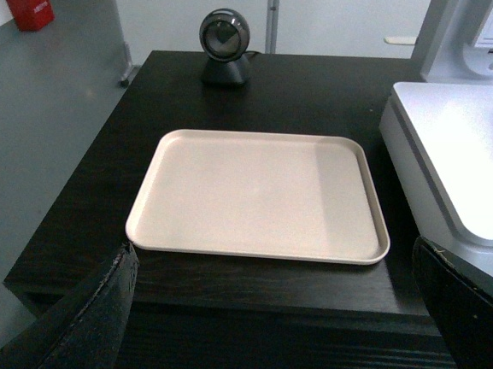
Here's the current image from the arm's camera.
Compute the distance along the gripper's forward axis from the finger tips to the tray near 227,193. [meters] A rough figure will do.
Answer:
0.30
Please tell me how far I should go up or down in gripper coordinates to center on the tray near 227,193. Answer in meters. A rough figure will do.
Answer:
down 0.19
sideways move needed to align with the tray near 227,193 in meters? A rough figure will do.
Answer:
left 0.03
